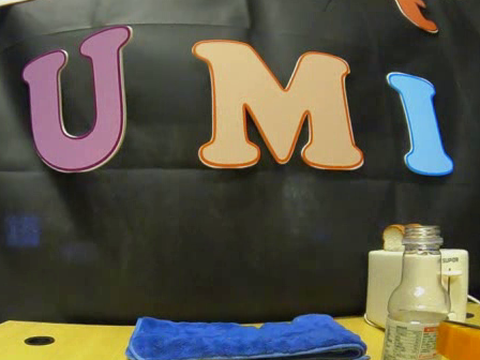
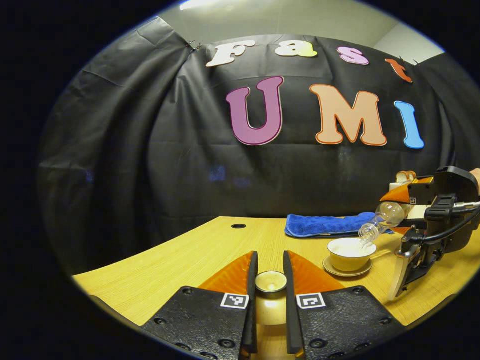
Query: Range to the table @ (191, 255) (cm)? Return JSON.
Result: {"result_cm": 31.5}
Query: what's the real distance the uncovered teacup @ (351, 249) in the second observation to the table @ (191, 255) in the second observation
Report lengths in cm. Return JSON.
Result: {"result_cm": 32.8}
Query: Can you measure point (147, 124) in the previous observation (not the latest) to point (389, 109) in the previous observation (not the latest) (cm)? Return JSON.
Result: {"result_cm": 55.1}
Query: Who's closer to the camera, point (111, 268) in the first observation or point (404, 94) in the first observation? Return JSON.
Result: {"result": "point (111, 268) in the first observation"}
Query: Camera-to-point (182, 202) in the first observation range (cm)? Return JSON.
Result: {"result_cm": 63.8}
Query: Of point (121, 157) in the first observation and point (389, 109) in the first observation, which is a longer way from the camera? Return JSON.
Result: {"result": "point (389, 109) in the first observation"}
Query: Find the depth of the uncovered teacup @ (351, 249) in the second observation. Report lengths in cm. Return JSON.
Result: {"result_cm": 20.4}
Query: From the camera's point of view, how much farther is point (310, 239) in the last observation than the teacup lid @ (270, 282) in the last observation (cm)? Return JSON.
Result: {"result_cm": 29.5}
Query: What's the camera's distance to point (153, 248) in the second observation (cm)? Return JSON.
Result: {"result_cm": 33.1}
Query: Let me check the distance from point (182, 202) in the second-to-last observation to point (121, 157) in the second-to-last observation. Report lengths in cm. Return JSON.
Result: {"result_cm": 15.3}
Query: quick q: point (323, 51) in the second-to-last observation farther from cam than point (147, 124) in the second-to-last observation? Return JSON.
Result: {"result": true}
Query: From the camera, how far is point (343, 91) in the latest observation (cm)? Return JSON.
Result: {"result_cm": 50.7}
